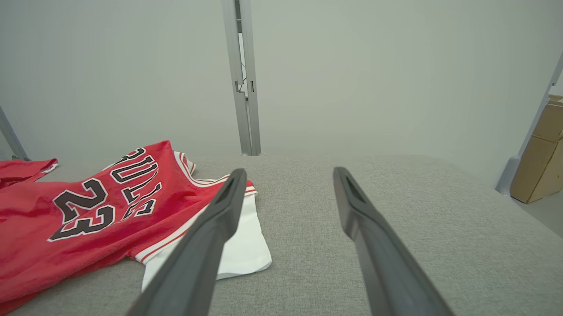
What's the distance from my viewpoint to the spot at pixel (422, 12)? The depth is 610 mm.
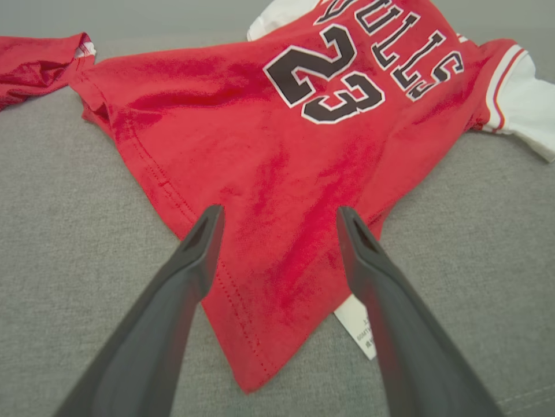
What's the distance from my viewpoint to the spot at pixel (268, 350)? The depth is 148 mm.
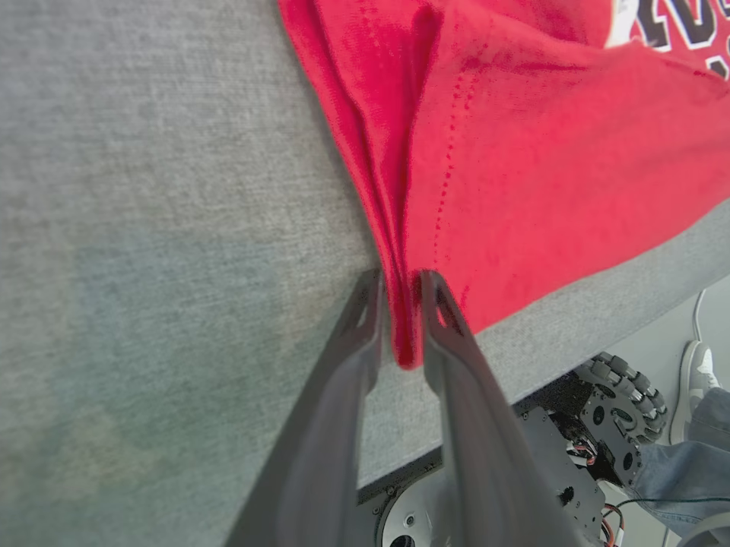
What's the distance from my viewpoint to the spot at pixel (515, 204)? The depth is 129 mm.
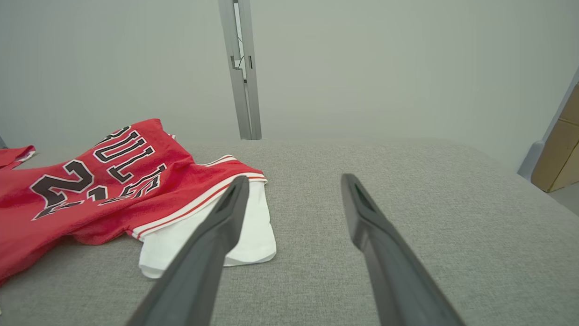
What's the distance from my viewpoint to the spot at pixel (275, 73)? The depth is 694 mm.
